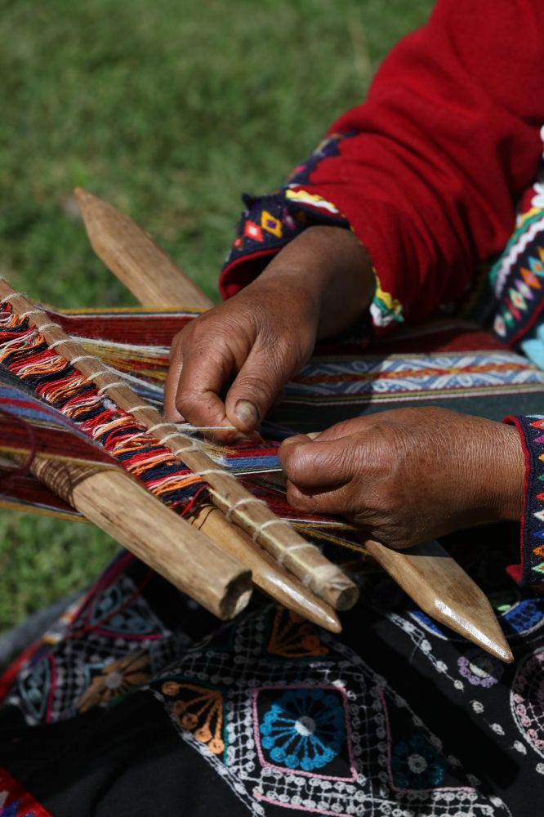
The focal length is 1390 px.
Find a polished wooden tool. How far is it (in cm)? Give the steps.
Pixel: (399, 564)
Opposite edges: (76, 192), (507, 659)
Size in the image = √((507 - 76)² + (659 - 192)²) = 635 px
Physical size ≈ 39.9 cm
Distance from the camera = focal length · physical size / size in the image = 1390 · 39.9 / 635 = 87.3 cm
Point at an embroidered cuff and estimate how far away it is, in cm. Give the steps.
Pixel: (286, 227)
Opposite edges: (243, 201), (400, 304)
Size in the image = √((400 - 243)² + (304 - 201)²) = 188 px
Physical size ≈ 14.0 cm
Distance from the camera = focal length · physical size / size in the image = 1390 · 14.0 / 188 = 103.5 cm
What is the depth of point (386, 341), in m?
1.095
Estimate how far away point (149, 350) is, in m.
0.984
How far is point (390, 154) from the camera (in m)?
1.074
